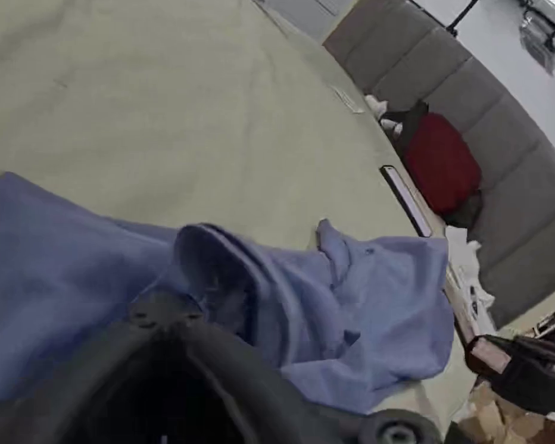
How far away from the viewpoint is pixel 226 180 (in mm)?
243

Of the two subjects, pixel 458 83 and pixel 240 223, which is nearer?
pixel 240 223

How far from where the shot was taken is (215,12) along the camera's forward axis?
0.496 m

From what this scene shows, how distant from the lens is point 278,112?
40.0 centimetres

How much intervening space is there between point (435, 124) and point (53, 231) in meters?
0.879

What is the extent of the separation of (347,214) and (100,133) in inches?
11.08

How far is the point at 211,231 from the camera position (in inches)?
5.50

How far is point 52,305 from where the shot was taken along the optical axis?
0.099 m

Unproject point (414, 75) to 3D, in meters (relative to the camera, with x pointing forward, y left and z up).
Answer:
(0.939, -0.440, 0.407)

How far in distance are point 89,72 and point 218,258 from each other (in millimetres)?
161

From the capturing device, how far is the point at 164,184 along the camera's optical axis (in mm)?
191

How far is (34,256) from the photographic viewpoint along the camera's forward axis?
10.1cm

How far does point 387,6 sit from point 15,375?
1282 millimetres

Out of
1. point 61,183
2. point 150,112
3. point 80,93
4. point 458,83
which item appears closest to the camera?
point 61,183

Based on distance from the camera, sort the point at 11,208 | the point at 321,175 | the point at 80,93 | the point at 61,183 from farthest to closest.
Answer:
the point at 321,175 → the point at 80,93 → the point at 61,183 → the point at 11,208

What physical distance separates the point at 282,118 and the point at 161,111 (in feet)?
0.651

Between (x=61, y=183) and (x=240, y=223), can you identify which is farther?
(x=240, y=223)

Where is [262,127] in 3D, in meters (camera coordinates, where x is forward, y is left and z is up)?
(0.343, 0.014, 0.097)

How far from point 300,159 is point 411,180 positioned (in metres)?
0.526

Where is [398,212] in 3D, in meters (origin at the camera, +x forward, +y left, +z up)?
(0.563, -0.205, 0.009)

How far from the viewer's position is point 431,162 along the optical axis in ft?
2.613

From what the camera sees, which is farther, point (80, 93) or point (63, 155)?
point (80, 93)

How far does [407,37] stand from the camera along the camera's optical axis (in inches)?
37.51
